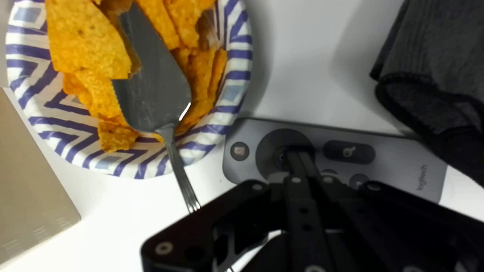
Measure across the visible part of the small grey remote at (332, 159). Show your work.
Physical span ≈ 14.1 cm
Opposite edges: (224, 149), (446, 170)
Span in pixels = √((446 - 224)² + (170 - 149)²) = 223 px
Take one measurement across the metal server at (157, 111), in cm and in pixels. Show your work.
Physical span ≈ 4.4 cm
Opposite edges: (132, 127), (190, 91)
Span in pixels = √((190 - 132)² + (127 - 91)²) = 68 px
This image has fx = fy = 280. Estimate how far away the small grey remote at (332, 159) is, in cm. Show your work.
Depth = focal length × physical span / span in pixels = 280 × 14.1 / 223 = 17.7 cm
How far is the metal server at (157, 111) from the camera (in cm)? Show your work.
Depth = focal length × physical span / span in pixels = 280 × 4.4 / 68 = 18.1 cm
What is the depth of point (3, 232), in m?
0.162
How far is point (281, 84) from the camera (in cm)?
18.5
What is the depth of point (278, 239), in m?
0.093
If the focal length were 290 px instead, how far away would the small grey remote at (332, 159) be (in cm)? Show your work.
Depth = focal length × physical span / span in pixels = 290 × 14.1 / 223 = 18.3 cm
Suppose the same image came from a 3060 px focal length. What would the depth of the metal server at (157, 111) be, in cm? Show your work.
Depth = focal length × physical span / span in pixels = 3060 × 4.4 / 68 = 198.0 cm
